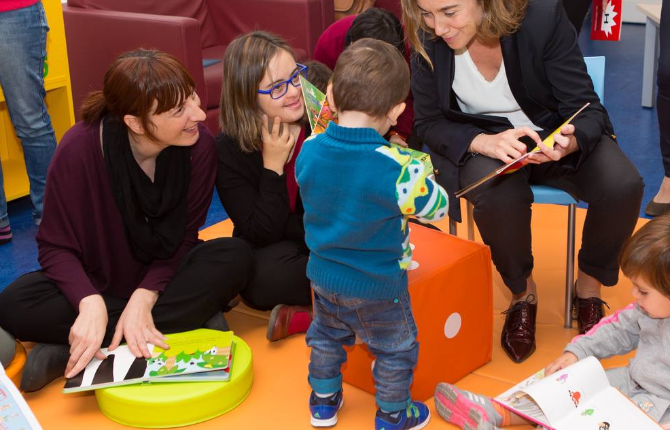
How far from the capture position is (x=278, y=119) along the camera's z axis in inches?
90.6

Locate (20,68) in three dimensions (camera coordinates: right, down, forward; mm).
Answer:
(-1092, -509, 3045)

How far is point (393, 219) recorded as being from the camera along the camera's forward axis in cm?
179

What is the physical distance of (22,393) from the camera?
85.4 inches

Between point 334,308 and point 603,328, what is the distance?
0.61 metres

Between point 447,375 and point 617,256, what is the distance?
0.55 metres

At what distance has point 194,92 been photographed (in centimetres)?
220

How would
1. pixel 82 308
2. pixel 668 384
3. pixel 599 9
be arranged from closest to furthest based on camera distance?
pixel 668 384 → pixel 82 308 → pixel 599 9

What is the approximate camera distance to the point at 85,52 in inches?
155

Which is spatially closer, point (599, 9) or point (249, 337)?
point (249, 337)

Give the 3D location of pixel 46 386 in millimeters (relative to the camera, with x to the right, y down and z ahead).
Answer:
(-726, 430, 2207)

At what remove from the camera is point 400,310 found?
1851 mm

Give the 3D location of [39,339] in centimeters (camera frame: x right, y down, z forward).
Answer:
(-75, 31, 221)

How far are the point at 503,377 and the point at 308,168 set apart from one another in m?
0.76

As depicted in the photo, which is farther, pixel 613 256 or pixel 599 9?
pixel 599 9

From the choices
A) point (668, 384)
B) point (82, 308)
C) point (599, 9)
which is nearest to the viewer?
point (668, 384)

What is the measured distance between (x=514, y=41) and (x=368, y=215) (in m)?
0.79

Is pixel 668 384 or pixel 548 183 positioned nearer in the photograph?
pixel 668 384

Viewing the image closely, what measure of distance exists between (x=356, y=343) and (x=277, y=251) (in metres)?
0.49

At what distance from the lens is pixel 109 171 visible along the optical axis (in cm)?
221

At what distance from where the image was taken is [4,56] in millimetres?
3003

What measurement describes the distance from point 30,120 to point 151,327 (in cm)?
131

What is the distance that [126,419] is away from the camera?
202cm
